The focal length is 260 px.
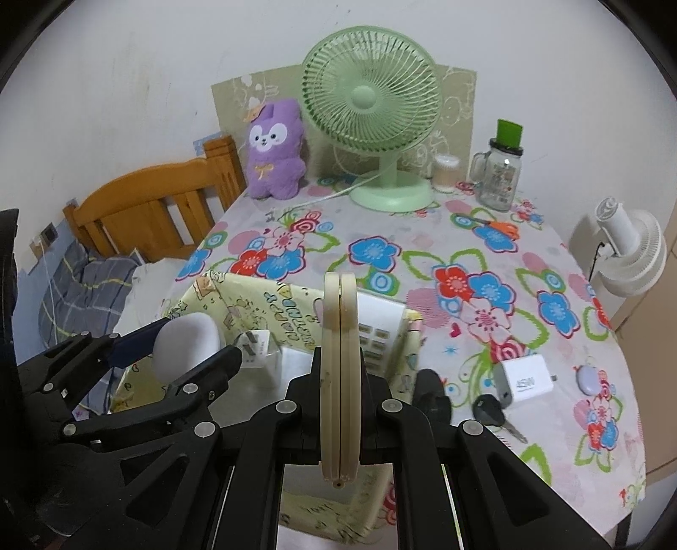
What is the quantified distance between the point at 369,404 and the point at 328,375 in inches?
0.77

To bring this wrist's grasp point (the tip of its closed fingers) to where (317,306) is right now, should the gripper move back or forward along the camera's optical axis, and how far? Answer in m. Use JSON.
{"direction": "forward", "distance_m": 0.066}

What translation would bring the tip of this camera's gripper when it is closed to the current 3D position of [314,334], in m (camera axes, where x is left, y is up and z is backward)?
(0.020, -0.002, -0.090)

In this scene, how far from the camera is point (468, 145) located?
18.71 inches

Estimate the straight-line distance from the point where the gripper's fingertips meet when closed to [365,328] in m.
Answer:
0.040

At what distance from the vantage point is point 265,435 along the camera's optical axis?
6.3cm

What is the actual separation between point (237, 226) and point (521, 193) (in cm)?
66.3

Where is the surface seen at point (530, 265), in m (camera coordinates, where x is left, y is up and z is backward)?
(-0.306, 0.038, -0.327)

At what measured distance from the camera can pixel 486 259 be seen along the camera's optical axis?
34.3 centimetres

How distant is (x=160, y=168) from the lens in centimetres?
53.9

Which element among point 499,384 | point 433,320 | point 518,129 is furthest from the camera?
point 518,129

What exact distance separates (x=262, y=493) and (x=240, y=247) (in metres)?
0.413

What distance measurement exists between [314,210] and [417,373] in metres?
0.361

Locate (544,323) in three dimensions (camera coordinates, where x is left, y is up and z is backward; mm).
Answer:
(-267, -44, -253)

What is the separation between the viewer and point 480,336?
0.845ft

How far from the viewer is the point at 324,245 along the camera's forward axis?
39.2 centimetres

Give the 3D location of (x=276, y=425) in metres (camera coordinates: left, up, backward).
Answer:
(0.018, -0.040, -0.068)

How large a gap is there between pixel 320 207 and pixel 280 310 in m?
0.319

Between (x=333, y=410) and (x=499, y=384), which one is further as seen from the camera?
(x=499, y=384)

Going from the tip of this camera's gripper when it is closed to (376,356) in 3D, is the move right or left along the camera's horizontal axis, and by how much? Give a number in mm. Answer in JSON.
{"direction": "right", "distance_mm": 25}

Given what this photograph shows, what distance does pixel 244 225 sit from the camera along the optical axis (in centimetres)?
45.9

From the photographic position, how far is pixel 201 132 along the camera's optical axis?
504 millimetres

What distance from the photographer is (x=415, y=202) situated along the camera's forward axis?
44.2 centimetres

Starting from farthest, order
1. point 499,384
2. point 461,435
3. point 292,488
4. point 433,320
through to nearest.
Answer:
point 433,320 → point 499,384 → point 292,488 → point 461,435

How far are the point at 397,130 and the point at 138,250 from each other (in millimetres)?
939

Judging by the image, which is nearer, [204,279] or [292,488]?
[292,488]

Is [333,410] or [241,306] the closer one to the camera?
[333,410]
